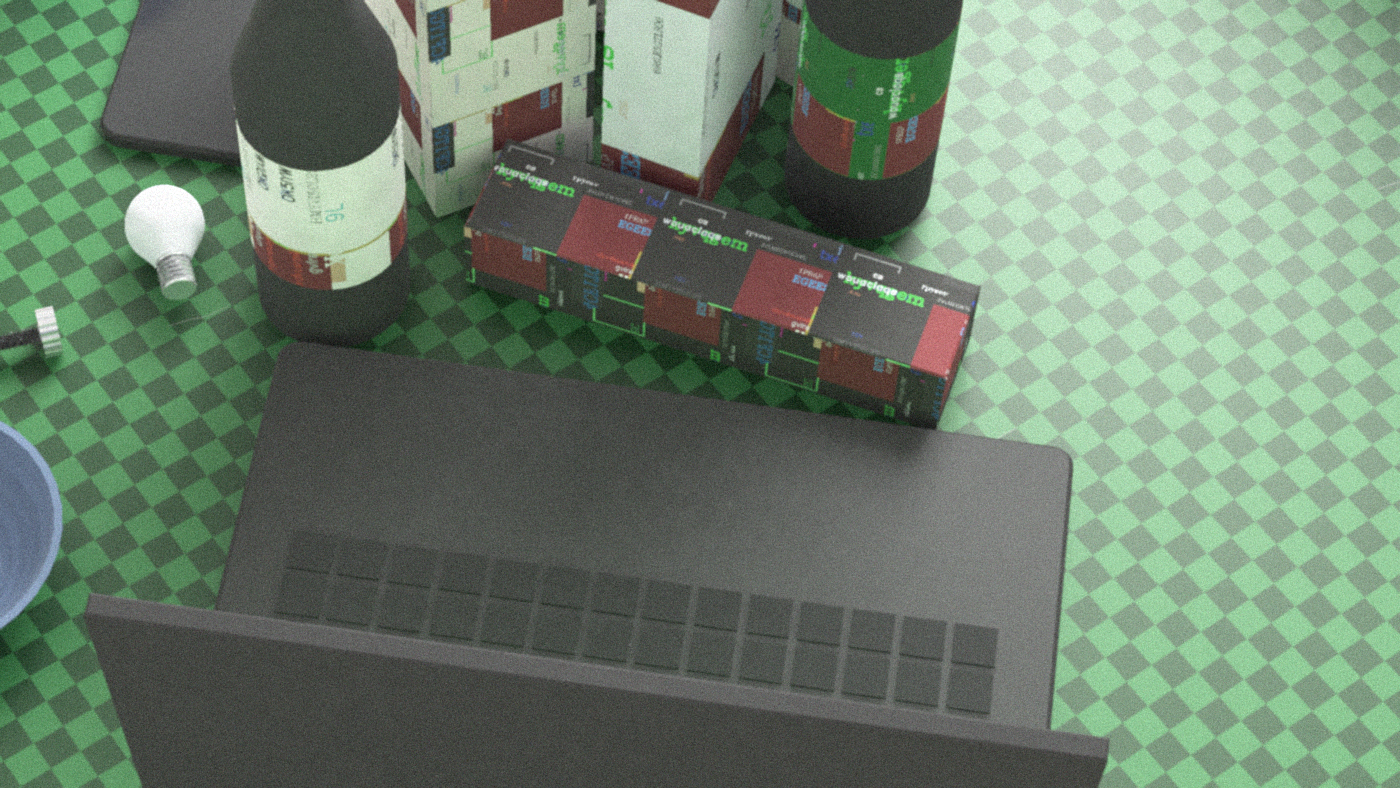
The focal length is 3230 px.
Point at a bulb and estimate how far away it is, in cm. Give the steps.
Location: (167, 236)
Opposite edges: (164, 186), (164, 296)
Size in pixels = 296 - 186 = 110 px
Real size ≈ 4.4 cm
Distance from the camera = focal length · real size / size in pixels = 3230 · 4.4 / 110 = 129.2 cm
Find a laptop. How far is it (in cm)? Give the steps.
Location: (610, 581)
Opposite edges: (225, 565), (1064, 565)
Size in pixels = 1064 - 225 = 839 px
Real size ≈ 31.1 cm
Distance from the camera = focal length · real size / size in pixels = 3230 · 31.1 / 839 = 119.7 cm
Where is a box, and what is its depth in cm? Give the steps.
Location: (720, 283)
Opposite edges: (474, 207), (961, 359)
Size in pixels = √((961 - 474)² + (359 - 207)²) = 510 px
Real size ≈ 19.7 cm
Distance from the camera = focal length · real size / size in pixels = 3230 · 19.7 / 510 = 124.8 cm
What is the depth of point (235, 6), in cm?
133.6
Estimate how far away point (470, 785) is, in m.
1.05
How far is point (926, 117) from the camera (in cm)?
124.1
